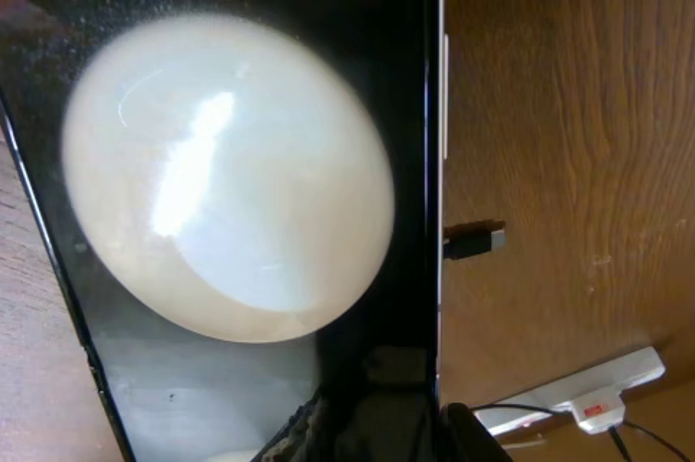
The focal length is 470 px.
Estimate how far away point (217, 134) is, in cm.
7.0
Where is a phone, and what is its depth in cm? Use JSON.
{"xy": [208, 397], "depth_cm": 9.2}
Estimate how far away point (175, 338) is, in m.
0.087
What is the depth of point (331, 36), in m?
0.064
